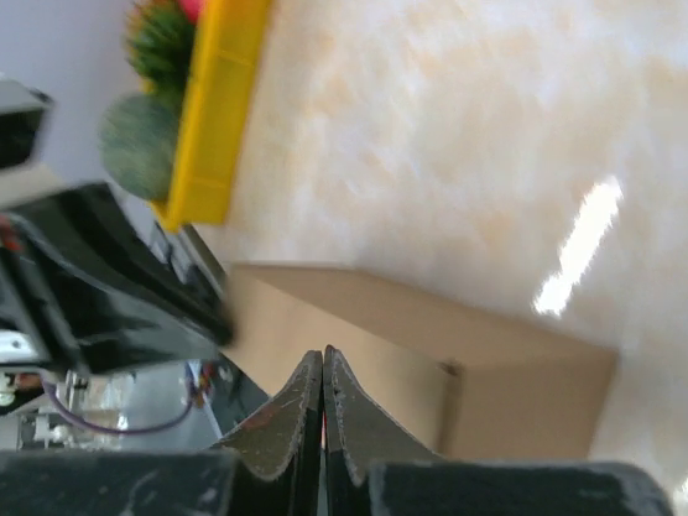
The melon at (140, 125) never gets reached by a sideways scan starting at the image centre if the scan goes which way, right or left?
Right.
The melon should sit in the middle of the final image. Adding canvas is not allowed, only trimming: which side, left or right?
Right.
